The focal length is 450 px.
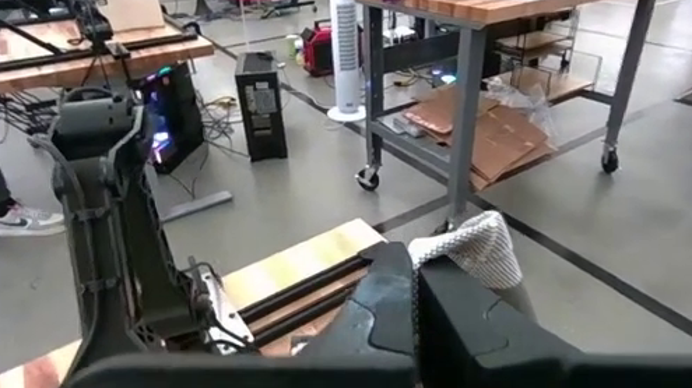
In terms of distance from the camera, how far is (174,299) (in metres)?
0.580

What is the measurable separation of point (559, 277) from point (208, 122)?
2451 mm

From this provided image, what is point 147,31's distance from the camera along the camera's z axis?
2.057 meters

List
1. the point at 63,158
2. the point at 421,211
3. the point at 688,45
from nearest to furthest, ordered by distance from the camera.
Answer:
the point at 63,158 → the point at 421,211 → the point at 688,45

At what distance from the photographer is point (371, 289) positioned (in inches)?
3.17

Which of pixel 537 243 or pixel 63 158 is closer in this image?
pixel 63 158

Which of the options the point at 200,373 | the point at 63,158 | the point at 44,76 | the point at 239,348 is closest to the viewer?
the point at 200,373

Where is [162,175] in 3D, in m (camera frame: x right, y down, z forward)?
(-1.049, -0.108, 2.645)

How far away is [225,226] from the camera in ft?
7.210

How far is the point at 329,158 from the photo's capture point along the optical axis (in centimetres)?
271.7

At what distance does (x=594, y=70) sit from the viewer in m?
2.480

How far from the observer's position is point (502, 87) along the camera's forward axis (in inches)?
86.51

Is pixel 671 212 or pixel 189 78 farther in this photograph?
pixel 189 78

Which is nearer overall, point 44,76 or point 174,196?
point 44,76

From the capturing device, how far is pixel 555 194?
226.0cm

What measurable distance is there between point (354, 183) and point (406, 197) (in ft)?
1.024

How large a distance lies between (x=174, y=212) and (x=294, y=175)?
2.177ft

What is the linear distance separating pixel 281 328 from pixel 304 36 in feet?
12.374

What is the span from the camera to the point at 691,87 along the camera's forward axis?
11.056 ft

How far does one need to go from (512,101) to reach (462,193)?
636 millimetres

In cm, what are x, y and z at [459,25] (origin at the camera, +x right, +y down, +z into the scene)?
(37.9, -56.1, 148.7)

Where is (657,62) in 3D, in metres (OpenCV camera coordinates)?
(2.797, -1.183, 3.893)

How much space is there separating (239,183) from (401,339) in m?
2.543
